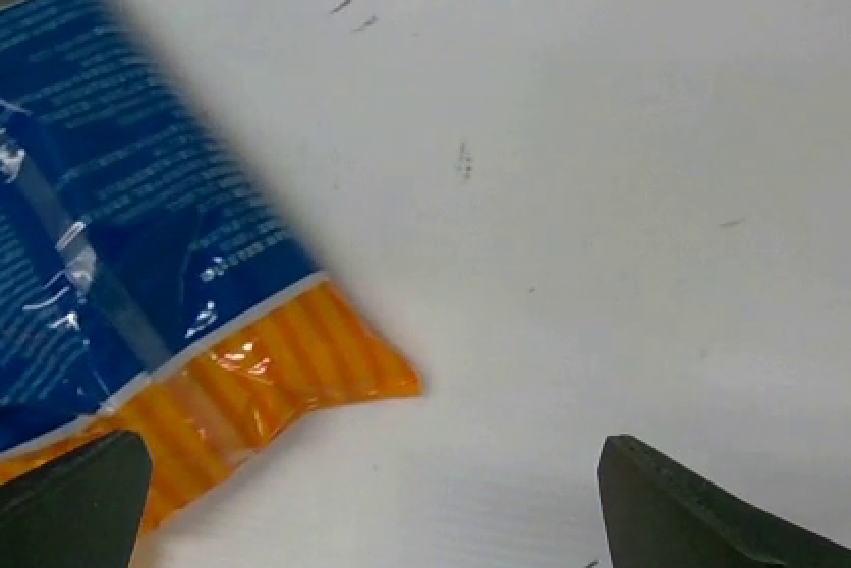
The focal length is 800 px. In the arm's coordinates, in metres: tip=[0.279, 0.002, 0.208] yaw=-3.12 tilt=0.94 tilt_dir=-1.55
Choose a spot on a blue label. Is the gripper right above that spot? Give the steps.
Blue label: at (13, 200)
Spot straight below the gripper: (391, 426)
Offset right in the image ≈ -0.135 m
Offset up in the image ≈ 0.084 m
Image right, in the arm's axes = (cos(yaw), sin(yaw)) = (cos(-3.12), sin(-3.12)) = (-1.000, -0.022)
Image up, in the arm's axes = (-sin(yaw), cos(yaw)) = (0.022, -1.000)
Move = offset right × image right + offset up × image up = -0.135 × (-1.000, -0.022) + 0.084 × (0.022, -1.000) = (0.137, -0.081) m
Target = tip + move = (0.279, 0.002) + (0.137, -0.081) = (0.416, -0.079) m
Distance to move = √(0.137² + (-0.081)²) = 0.159 m
Lined up (within 0.02 m)? 0.159 ≥ 0.02, so no
